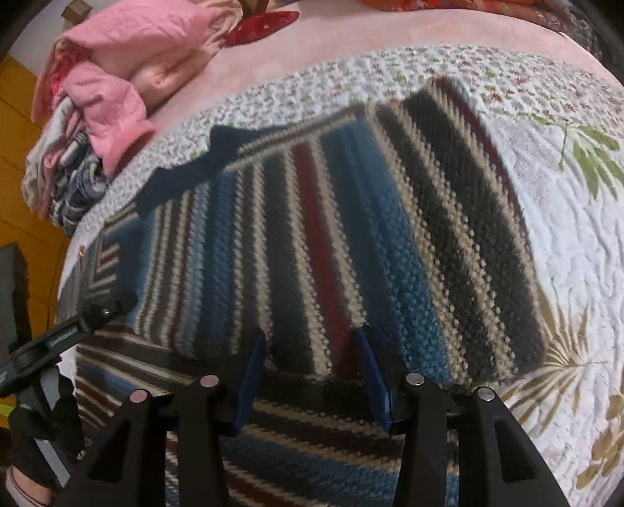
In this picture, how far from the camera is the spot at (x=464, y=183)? approximately 4in
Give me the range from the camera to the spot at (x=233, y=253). approximately 6in
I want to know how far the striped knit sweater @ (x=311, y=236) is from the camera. approximately 5in
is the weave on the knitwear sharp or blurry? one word Sharp
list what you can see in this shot A knit garment on a bed with a quilt, a pile of pink and other clothes, black grippers with blue tips, and a gloved hand at the left.
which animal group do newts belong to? Newts are amphibians.
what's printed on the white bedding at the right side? Green and tan leaves
